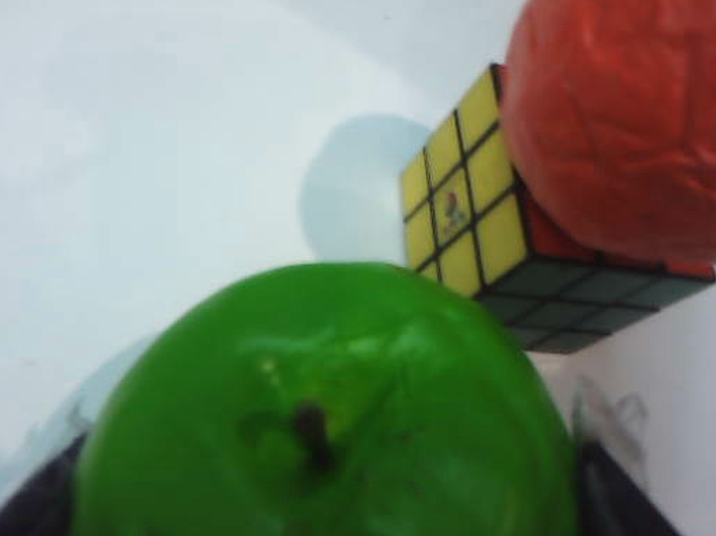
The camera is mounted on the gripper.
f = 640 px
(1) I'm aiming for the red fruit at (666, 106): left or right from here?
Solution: Right.
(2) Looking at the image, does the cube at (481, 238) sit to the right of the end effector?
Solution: Yes.
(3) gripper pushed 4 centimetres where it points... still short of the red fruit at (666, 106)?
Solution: No.
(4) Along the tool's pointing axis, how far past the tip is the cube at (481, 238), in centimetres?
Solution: 6.4 centimetres.
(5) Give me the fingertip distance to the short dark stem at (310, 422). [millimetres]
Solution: 13 millimetres.
